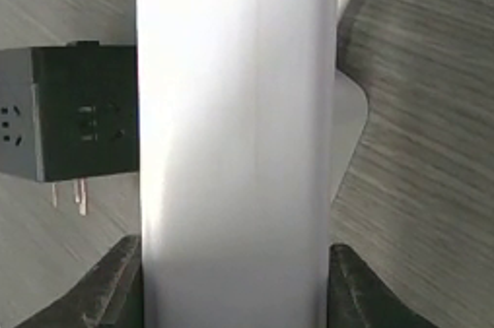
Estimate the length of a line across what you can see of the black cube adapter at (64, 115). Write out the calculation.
True size: about 5.7 cm
Endpoints: (60, 46), (68, 178)
Size in the image = sqrt((68 - 60)^2 + (178 - 46)^2) = 132 px
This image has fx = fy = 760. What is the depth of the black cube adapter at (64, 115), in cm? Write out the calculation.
Distance = focal length * true size / size in the image = 760 * 5.7 / 132 = 32.8 cm
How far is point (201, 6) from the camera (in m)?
0.111
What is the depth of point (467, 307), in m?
0.232
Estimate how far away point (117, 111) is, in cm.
34.5
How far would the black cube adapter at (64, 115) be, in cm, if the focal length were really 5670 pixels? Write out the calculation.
Distance = focal length * true size / size in the image = 5670 * 5.7 / 132 = 244.8 cm
